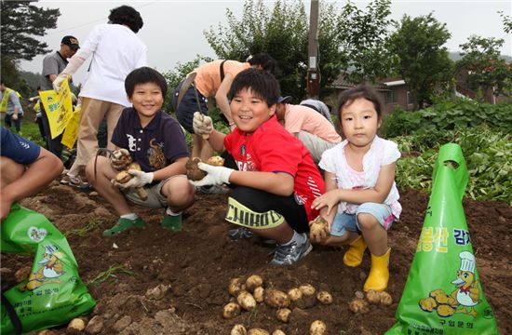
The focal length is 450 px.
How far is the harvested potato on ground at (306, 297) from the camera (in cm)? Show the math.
Edge pixels: (306, 283), (306, 308)
Physical span ≈ 11.4 cm
Span in the image = 308 − 283 = 25 px
Distance = focal length × physical span / span in the image = 450 × 11.4 / 25 = 205.2 cm
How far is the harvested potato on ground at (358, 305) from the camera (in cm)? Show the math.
Edge pixels: (348, 305), (368, 305)
Physical span ≈ 8.9 cm
Span in the image = 368 − 348 = 20 px
Distance = focal length × physical span / span in the image = 450 × 8.9 / 20 = 200.2 cm
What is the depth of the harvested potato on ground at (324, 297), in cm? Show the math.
Edge pixels: (316, 297), (332, 297)
Physical span ≈ 7.4 cm
Span in the image = 332 − 316 = 16 px
Distance = focal length × physical span / span in the image = 450 × 7.4 / 16 = 208.1 cm
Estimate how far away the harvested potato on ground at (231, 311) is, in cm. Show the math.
Edge pixels: (222, 310), (241, 310)
Physical span ≈ 8.3 cm
Span in the image = 241 − 222 = 19 px
Distance = focal length × physical span / span in the image = 450 × 8.3 / 19 = 196.6 cm
